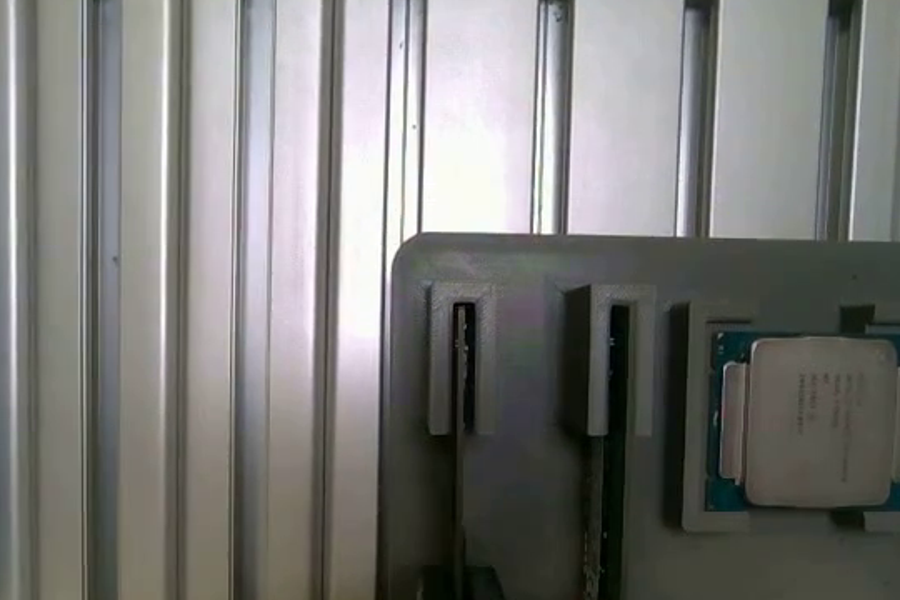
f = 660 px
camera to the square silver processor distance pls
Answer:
6.3 inches.
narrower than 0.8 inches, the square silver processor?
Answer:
Nope.
